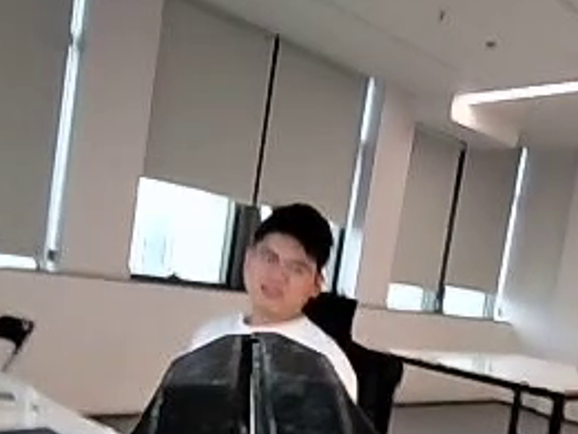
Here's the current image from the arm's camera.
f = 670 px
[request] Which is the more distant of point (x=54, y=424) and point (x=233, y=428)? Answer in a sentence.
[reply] Between point (x=54, y=424) and point (x=233, y=428), the more distant from the lens is point (x=54, y=424).
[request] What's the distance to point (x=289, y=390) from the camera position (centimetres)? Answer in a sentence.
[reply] Point (x=289, y=390) has a depth from the camera of 7.4 centimeters.
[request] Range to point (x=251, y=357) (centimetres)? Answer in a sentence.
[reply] The depth of point (x=251, y=357) is 8.6 centimeters.
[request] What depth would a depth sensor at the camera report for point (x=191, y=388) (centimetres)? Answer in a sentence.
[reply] The distance from the camera to point (x=191, y=388) is 7.3 centimeters.
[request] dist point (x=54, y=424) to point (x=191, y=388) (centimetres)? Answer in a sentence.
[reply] The estimated distance from point (x=191, y=388) to point (x=54, y=424) is 135.8 centimeters.
